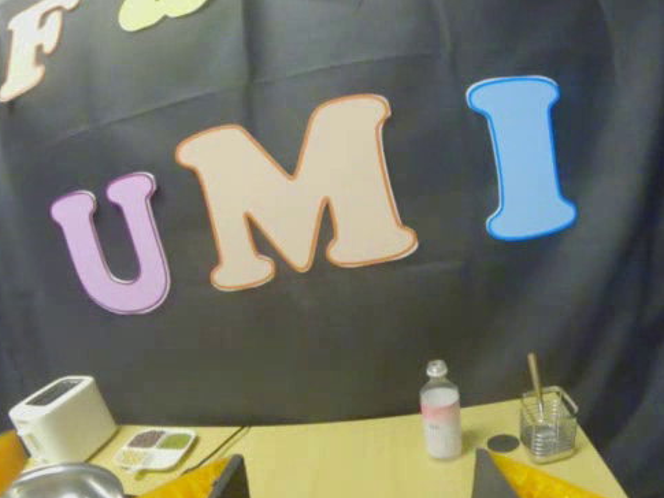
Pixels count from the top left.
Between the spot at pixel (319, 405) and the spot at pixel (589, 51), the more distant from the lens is the spot at pixel (319, 405).
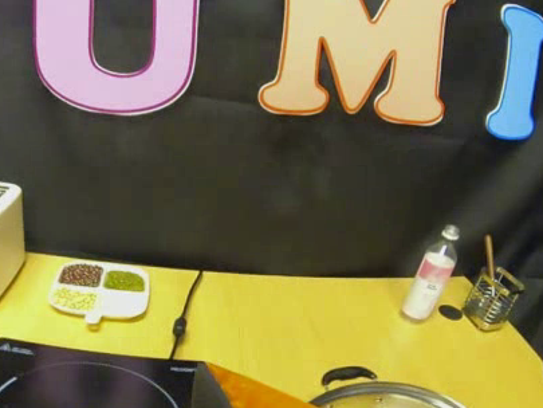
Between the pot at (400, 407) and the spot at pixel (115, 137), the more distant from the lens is the spot at pixel (115, 137).
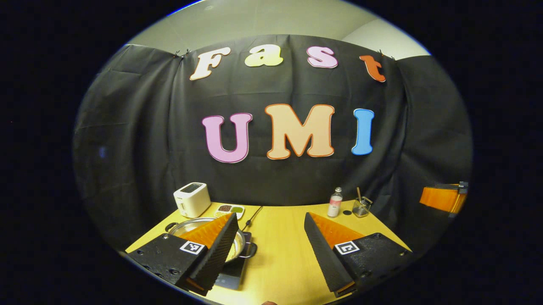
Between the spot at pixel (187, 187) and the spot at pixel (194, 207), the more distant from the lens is the spot at pixel (187, 187).
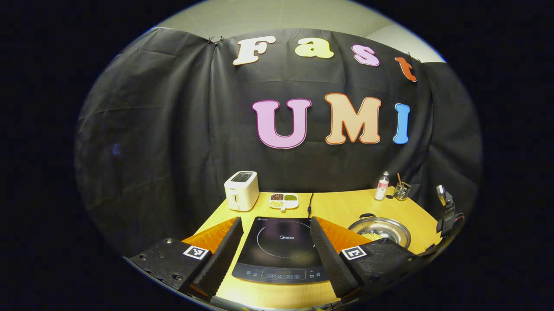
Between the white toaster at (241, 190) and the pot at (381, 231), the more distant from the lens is the white toaster.
